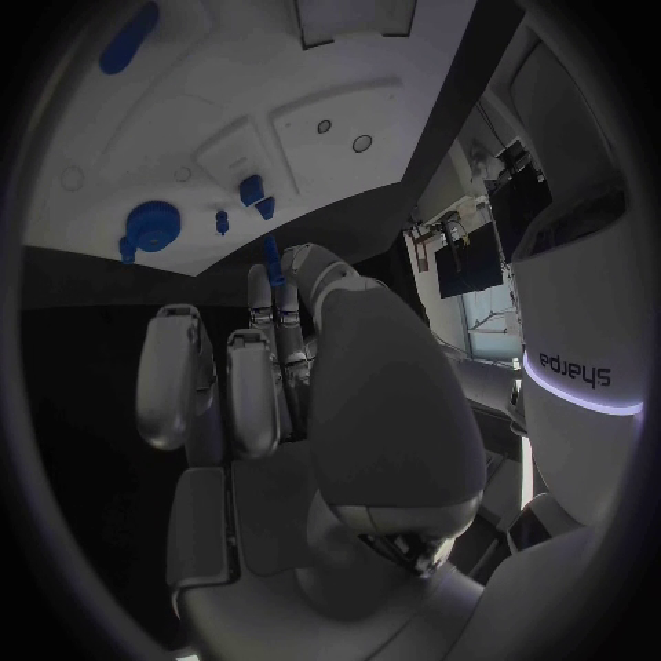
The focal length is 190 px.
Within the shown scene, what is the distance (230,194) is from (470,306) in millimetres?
3757

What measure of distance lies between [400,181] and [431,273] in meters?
3.181

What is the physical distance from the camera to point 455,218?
105.1 cm

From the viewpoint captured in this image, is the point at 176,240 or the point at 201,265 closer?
the point at 176,240

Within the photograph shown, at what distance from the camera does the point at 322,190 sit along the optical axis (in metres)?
0.222

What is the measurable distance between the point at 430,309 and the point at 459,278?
1.998m

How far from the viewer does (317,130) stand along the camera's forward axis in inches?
4.96

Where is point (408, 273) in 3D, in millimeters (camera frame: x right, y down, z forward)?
(753, -412, 1568)

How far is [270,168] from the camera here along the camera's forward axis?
0.152 m

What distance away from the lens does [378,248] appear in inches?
23.88

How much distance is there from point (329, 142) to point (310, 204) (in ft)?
0.338

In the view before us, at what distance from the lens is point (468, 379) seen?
41.5 centimetres

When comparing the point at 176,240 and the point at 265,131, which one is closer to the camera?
the point at 265,131

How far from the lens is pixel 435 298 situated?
2.944 meters

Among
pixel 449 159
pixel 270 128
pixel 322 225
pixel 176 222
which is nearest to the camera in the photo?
pixel 270 128

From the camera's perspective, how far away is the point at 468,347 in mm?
3109

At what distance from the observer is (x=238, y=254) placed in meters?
0.298

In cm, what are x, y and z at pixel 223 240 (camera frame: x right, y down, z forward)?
(-15.0, -10.5, 23.6)

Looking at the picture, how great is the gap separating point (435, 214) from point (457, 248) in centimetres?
28.2

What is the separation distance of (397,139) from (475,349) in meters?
4.170

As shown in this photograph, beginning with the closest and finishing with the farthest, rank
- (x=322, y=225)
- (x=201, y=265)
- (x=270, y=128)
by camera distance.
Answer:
(x=270, y=128), (x=201, y=265), (x=322, y=225)

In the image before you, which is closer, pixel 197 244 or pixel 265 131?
pixel 265 131

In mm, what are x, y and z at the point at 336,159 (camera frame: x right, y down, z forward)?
(12, -149, 170)
